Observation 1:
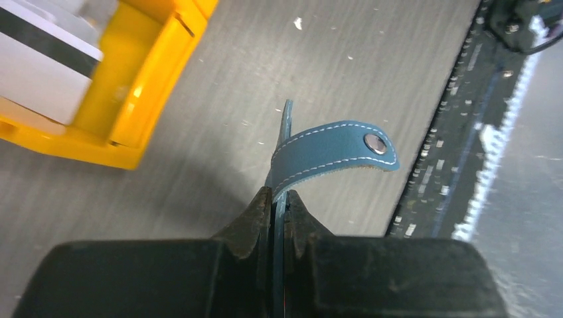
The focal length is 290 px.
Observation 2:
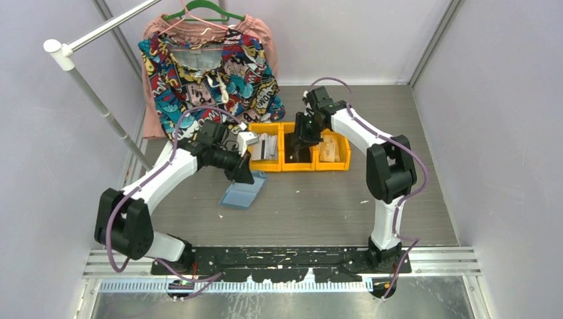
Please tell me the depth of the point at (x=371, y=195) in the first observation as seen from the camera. ~31.0 centimetres
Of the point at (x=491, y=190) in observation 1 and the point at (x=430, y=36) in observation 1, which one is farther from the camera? The point at (x=491, y=190) in observation 1
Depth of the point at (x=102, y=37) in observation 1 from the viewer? ~20.3 centimetres
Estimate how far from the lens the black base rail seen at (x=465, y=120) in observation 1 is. ~35.3 centimetres
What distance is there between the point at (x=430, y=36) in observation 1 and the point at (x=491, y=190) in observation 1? ~22.2 centimetres
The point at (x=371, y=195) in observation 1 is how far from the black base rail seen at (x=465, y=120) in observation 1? ~16.4 centimetres
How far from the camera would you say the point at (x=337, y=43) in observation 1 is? ~28.1 centimetres
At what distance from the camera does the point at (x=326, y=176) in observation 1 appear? ~28.7 centimetres
